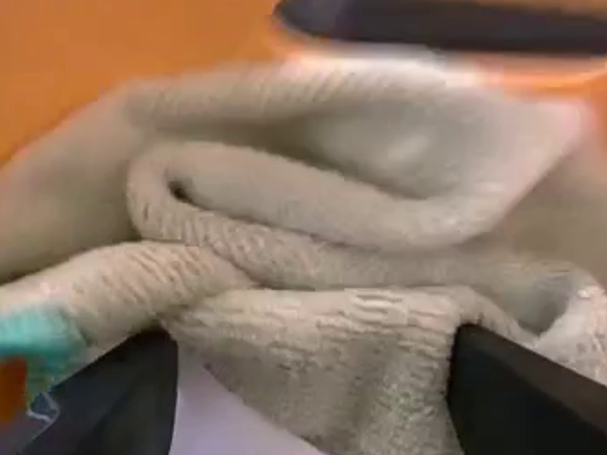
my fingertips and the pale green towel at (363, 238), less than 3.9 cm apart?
Yes.
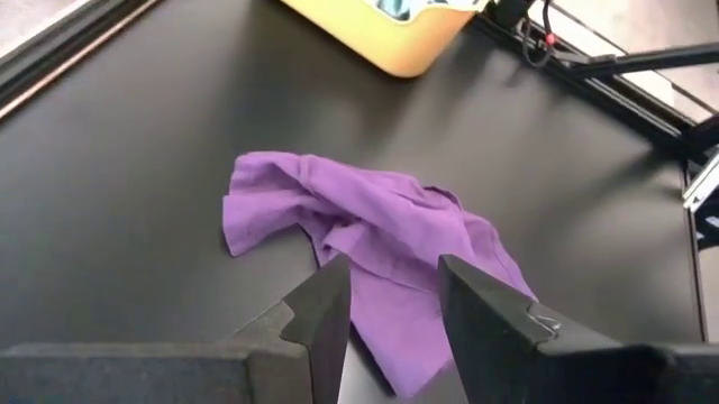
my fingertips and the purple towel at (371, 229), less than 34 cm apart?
Yes.
